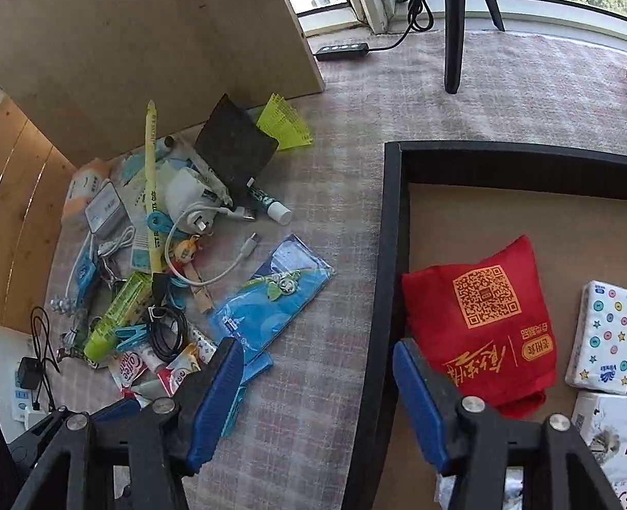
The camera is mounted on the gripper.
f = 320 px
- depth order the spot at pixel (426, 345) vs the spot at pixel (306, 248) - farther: the spot at pixel (306, 248)
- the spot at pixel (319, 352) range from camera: 0.245 m
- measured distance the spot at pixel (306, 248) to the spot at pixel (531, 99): 0.276 m
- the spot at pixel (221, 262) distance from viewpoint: 0.307 m
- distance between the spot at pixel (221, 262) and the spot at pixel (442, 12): 0.415 m
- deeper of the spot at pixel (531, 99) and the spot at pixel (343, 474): the spot at pixel (531, 99)
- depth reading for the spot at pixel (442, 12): 0.297 m
